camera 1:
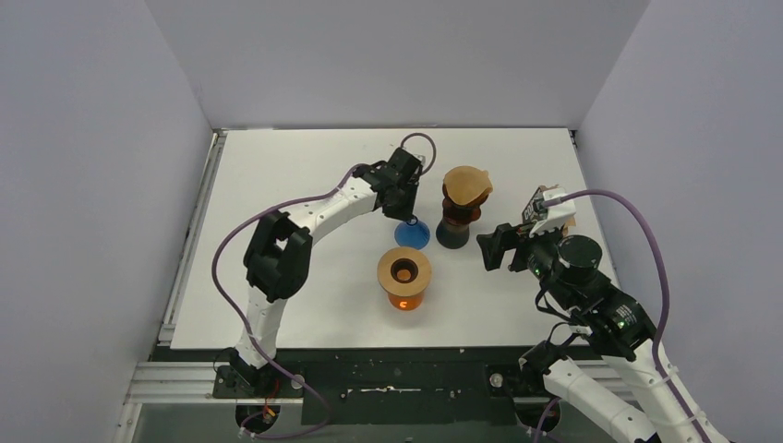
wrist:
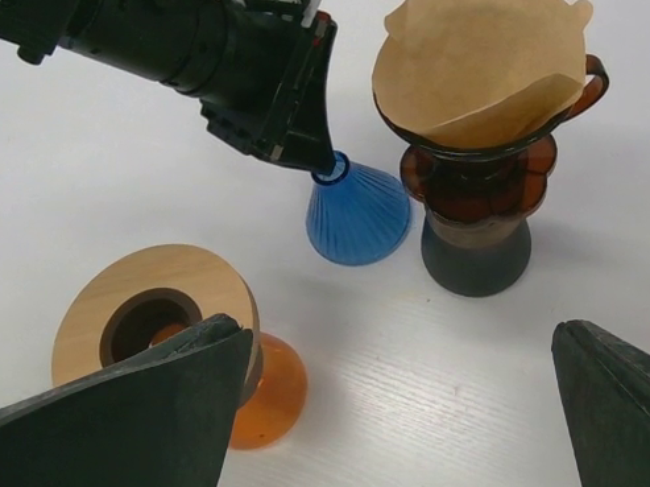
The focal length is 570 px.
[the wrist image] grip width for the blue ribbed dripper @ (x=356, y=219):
3.4 inches
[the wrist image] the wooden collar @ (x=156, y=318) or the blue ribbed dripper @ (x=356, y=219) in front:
The wooden collar
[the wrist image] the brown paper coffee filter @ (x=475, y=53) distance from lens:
12.6 inches
